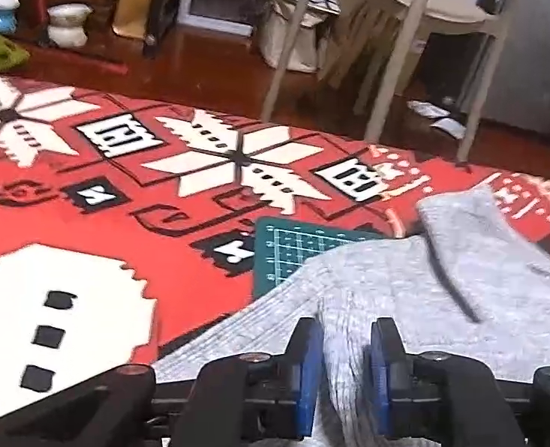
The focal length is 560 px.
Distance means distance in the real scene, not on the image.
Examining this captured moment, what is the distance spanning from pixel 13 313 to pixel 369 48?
1.503m

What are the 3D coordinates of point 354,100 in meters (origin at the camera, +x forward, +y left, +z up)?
(1.568, -0.225, 0.352)

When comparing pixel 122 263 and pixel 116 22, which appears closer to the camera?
pixel 122 263

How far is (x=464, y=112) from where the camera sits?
5.281 feet

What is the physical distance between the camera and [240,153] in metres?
0.296

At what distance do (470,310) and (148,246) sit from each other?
5.21 inches

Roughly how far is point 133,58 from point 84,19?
20.6cm

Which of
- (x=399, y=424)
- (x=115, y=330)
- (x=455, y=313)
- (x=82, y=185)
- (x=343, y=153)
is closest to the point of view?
(x=399, y=424)

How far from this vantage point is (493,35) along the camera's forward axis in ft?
3.629

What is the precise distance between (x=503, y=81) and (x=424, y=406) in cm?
165.4

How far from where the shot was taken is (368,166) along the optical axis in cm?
31.5

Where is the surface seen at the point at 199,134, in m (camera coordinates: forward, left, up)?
(0.300, 0.042, 0.048)

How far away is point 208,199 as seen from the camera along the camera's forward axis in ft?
0.845

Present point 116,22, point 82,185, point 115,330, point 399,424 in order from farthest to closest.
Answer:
point 116,22 > point 82,185 > point 115,330 > point 399,424

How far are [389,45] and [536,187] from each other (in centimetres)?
125.6

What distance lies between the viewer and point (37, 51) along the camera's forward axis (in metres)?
1.401

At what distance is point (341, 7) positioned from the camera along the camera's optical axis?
1.577m

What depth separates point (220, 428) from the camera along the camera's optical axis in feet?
0.258

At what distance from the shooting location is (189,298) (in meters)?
0.207

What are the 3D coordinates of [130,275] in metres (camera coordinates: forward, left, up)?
(0.209, 0.055, -0.020)

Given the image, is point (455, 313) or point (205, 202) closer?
point (455, 313)

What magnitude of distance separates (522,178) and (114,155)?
26.0 cm
